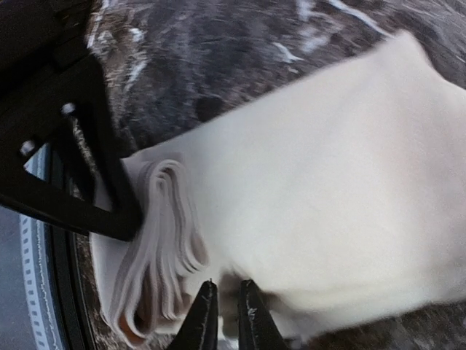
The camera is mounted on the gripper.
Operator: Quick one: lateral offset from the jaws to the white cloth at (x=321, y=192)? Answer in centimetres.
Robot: That's 3.5 centimetres to the right.
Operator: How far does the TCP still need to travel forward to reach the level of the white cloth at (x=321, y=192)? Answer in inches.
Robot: Roughly 0.6 inches ahead of the tips.
